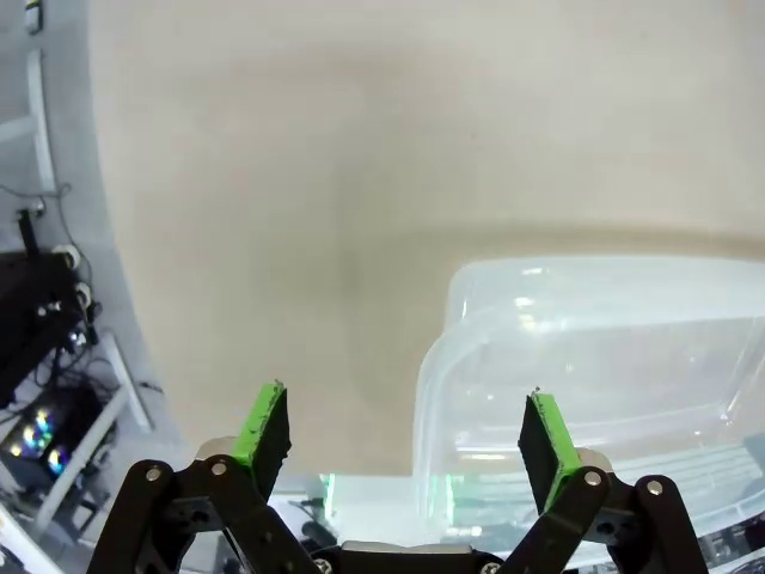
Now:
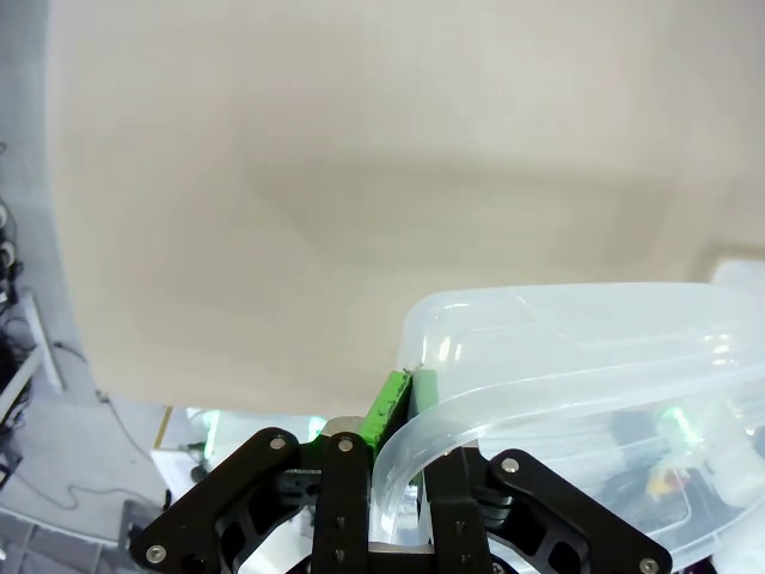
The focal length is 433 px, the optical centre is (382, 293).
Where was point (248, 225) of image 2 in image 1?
[385, 244]
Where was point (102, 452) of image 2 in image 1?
hidden
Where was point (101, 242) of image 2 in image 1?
[183, 280]
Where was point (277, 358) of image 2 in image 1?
[424, 409]
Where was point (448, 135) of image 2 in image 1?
[633, 110]
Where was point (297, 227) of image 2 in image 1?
[452, 242]
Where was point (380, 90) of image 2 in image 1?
[548, 52]
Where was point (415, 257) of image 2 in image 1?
[599, 270]
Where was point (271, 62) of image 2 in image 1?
[401, 22]
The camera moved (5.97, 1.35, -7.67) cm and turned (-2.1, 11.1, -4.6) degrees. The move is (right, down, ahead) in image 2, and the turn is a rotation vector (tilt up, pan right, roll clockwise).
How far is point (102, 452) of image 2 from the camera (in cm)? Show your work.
Match in image 1: hidden, so can't triangulate
Depth by eye ≈ 162.8 cm
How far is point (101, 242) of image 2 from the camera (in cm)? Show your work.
Match in image 1: (183, 280)
Lens distortion: too large to triangulate
Depth by eye ≈ 31.0 cm
